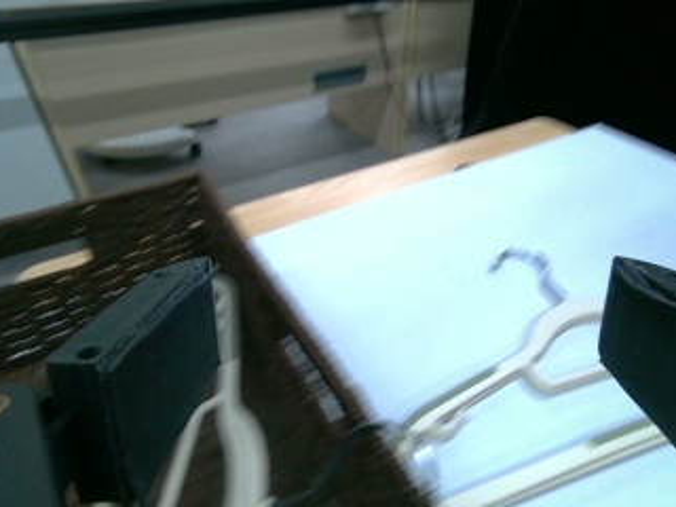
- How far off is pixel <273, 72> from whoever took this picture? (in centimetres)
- About 148 centimetres.
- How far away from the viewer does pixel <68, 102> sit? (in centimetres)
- Close to 126 centimetres.
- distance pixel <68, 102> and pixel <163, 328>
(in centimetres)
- 143 centimetres or so.
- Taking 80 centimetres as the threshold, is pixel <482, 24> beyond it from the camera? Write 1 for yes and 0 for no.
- 1
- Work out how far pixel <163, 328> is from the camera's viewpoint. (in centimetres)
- Depth: 8 centimetres.
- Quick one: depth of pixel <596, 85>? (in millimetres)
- It's roughly 1194 millimetres from the lens.
